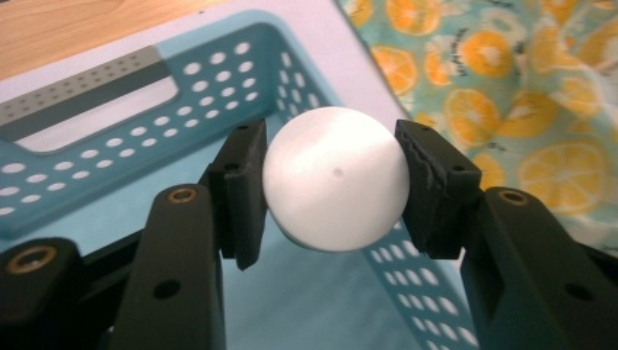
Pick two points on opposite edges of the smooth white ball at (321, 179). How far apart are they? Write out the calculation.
Physical span: about 4.2 cm
Edge pixels: (264, 179), (408, 179)
Apparent span = 408 - 264 = 144 px
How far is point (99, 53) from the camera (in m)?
0.244
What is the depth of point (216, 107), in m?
0.210
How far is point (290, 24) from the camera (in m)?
0.269
